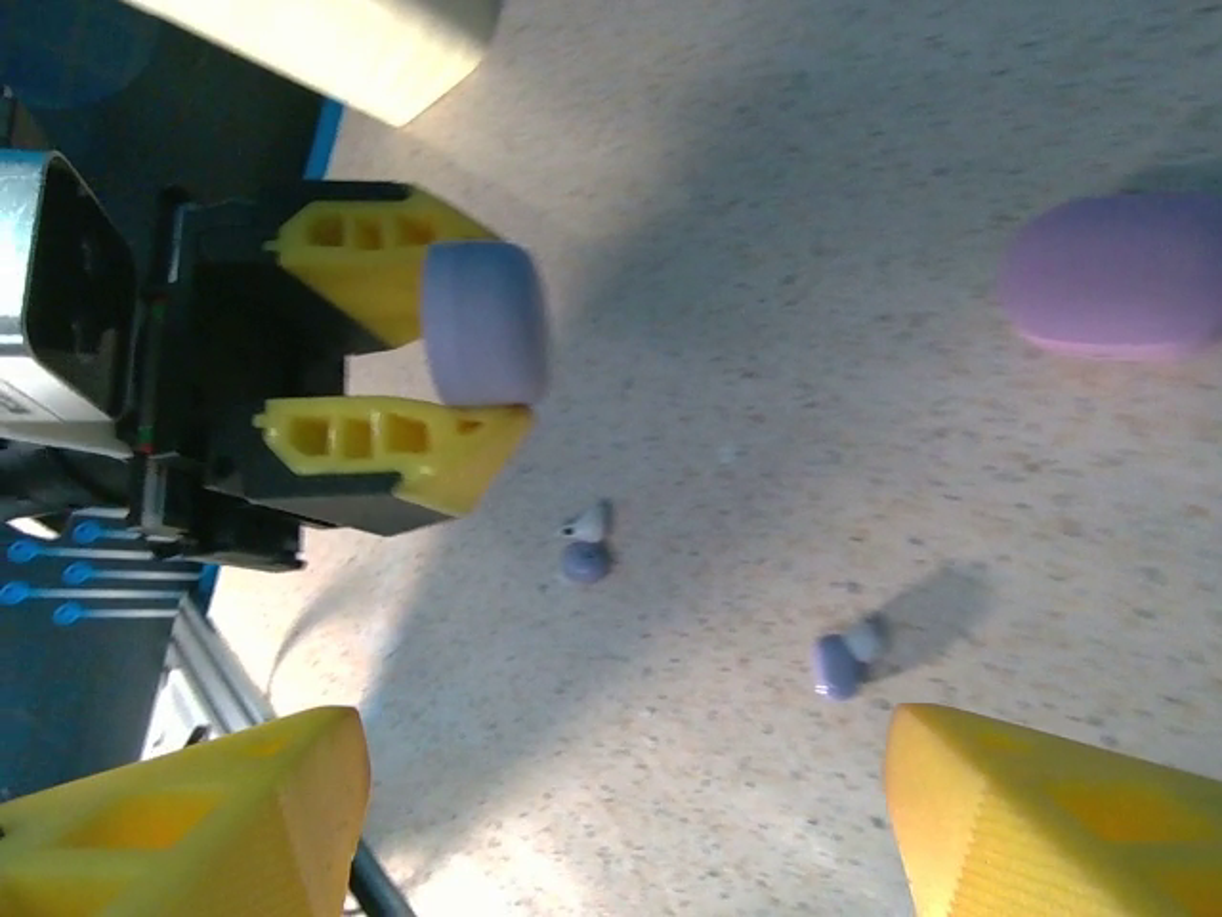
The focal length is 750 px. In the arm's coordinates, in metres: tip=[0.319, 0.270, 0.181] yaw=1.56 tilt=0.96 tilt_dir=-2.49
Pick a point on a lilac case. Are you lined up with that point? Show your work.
Lilac case: at (1110, 277)
Going straight down, the gripper lands at: (1013, 685)
Error right in the picture ~ 0.044 m
Error up in the picture ~ 0.102 m
Picture right, in the arm's axes = (cos(yaw), sin(yaw)) = (cos(1.56), sin(1.56)) = (0.011, 1.000)
Picture up, in the arm's axes = (-sin(yaw), cos(yaw)) = (-1.000, 0.011)
Move = error right * picture right + error up * picture up = 0.044 * (0.011, 1.000) + 0.102 * (-1.000, 0.011) = (-0.102, 0.045) m
Target = tip + move = (0.319, 0.270) + (-0.102, 0.045) = (0.217, 0.315) m
Length of the move = sqrt((-0.102)**2 + 0.045**2) = 0.111 m
Lined up (within 0.02 m)? 0.111 >= 0.02, so no
